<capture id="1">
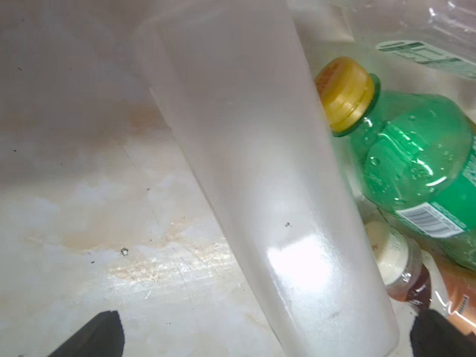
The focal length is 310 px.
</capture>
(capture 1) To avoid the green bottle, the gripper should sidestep left.
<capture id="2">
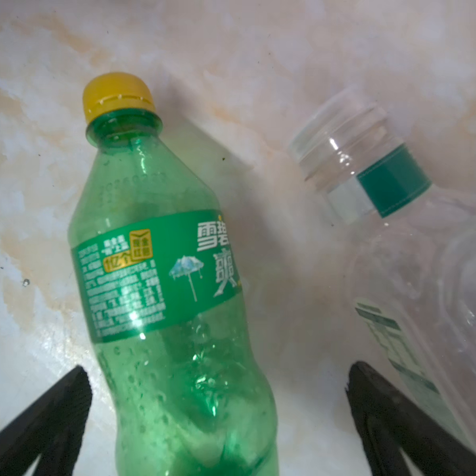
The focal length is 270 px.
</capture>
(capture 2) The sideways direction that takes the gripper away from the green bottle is right.
